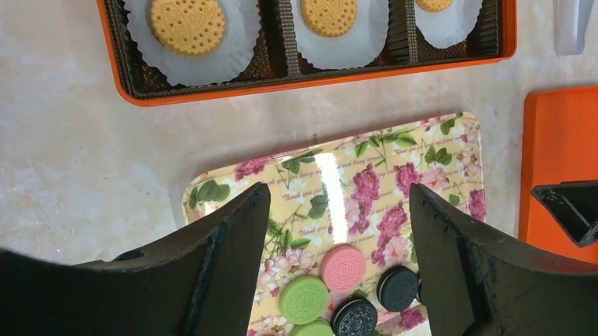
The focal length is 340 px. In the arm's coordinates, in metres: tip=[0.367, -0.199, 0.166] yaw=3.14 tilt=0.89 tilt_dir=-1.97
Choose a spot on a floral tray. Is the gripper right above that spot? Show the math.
Floral tray: at (338, 182)
Where the gripper would land: (266, 161)
Gap right in the picture ≈ 0.069 m
Gap up in the picture ≈ -0.024 m
Picture right, in the arm's axes = (cos(yaw), sin(yaw)) = (cos(3.14), sin(3.14)) = (-1.000, 0.002)
Picture up, in the arm's axes = (-sin(yaw), cos(yaw)) = (-0.002, -1.000)
Move = gap right × picture right + gap up × picture up = 0.069 × (-1.000, 0.002) + (-0.024) × (-0.002, -1.000) = (-0.069, 0.024) m
New position = tip + move = (0.367, -0.199) + (-0.069, 0.024) = (0.298, -0.175) m
Length of the move = √((-0.069)² + 0.024²) = 0.073 m
Lined up (within 0.02 m)? 0.073 ≥ 0.02, so no
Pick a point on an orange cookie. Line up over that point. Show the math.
Orange cookie: at (186, 10)
Where the gripper would land: (266, 161)
Gap right in the picture ≈ -0.056 m
Gap up in the picture ≈ 0.107 m
Picture right, in the arm's axes = (cos(yaw), sin(yaw)) = (cos(3.14), sin(3.14)) = (-1.000, 0.002)
Picture up, in the arm's axes = (-sin(yaw), cos(yaw)) = (-0.002, -1.000)
Move = gap right × picture right + gap up × picture up = -0.056 × (-1.000, 0.002) + 0.107 × (-0.002, -1.000) = (0.056, -0.107) m
New position = tip + move = (0.367, -0.199) + (0.056, -0.107) = (0.423, -0.306) m
Length of the move = √(0.056² + (-0.107)²) = 0.121 m
Already lined up (within 0.02 m)? 0.121 ≥ 0.02, so no
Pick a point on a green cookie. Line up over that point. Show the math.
Green cookie: at (304, 297)
Where the gripper would land: (266, 161)
Gap right in the picture ≈ 0.034 m
Gap up in the picture ≈ -0.124 m
Picture right, in the arm's axes = (cos(yaw), sin(yaw)) = (cos(3.14), sin(3.14)) = (-1.000, 0.002)
Picture up, in the arm's axes = (-sin(yaw), cos(yaw)) = (-0.002, -1.000)
Move = gap right × picture right + gap up × picture up = 0.034 × (-1.000, 0.002) + (-0.124) × (-0.002, -1.000) = (-0.034, 0.124) m
New position = tip + move = (0.367, -0.199) + (-0.034, 0.124) = (0.333, -0.075) m
Length of the move = √((-0.034)² + 0.124²) = 0.129 m
Already lined up (within 0.02 m)? 0.129 ≥ 0.02, so no
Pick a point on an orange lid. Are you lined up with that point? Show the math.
Orange lid: at (574, 133)
Where the gripper would land: (266, 161)
Gap right in the picture ≈ 0.425 m
Gap up in the picture ≈ 0.017 m
Picture right, in the arm's axes = (cos(yaw), sin(yaw)) = (cos(3.14), sin(3.14)) = (-1.000, 0.002)
Picture up, in the arm's axes = (-sin(yaw), cos(yaw)) = (-0.002, -1.000)
Move = gap right × picture right + gap up × picture up = 0.425 × (-1.000, 0.002) + 0.017 × (-0.002, -1.000) = (-0.425, -0.016) m
New position = tip + move = (0.367, -0.199) + (-0.425, -0.016) = (-0.058, -0.215) m
Length of the move = √((-0.425)² + (-0.016)²) = 0.425 m
Lined up (within 0.02 m)? 0.425 ≥ 0.02, so no
